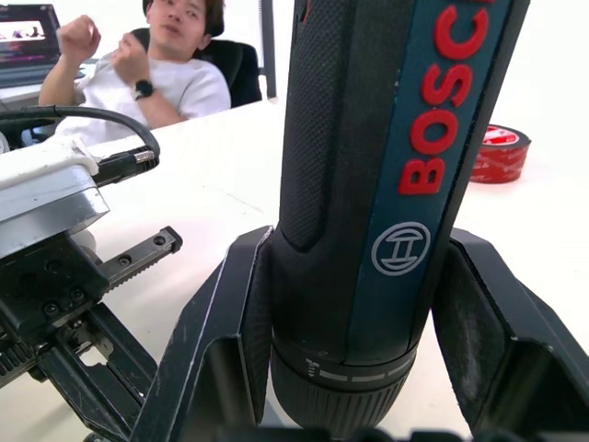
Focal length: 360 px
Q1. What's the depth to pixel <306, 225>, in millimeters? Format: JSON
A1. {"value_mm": 68}

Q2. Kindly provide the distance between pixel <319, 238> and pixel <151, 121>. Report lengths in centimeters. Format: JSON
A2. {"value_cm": 92.1}

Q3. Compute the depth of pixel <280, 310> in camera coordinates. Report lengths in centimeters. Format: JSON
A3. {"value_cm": 8.2}

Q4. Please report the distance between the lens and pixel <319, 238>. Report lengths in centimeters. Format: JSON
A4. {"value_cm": 6.7}

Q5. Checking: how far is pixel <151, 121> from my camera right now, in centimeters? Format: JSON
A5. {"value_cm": 88.0}

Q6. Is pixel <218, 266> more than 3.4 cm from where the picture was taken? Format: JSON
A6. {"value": true}

